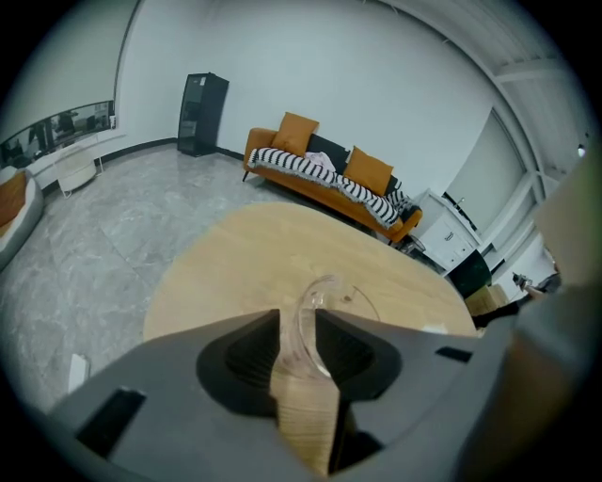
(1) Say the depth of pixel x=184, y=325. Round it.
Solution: ~0.12 meters
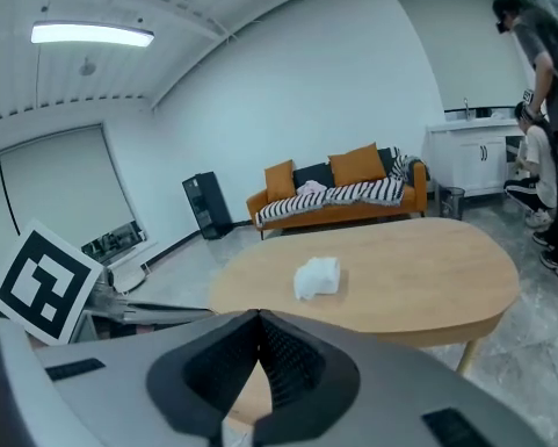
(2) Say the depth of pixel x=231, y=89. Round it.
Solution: ~1.98 meters
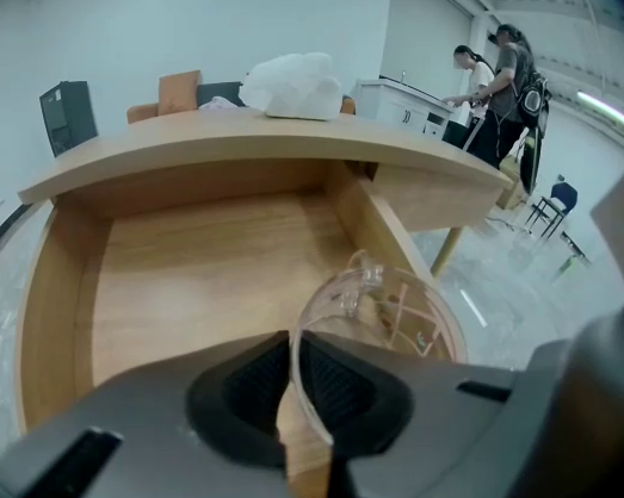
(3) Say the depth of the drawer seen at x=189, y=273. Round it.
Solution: ~0.15 meters
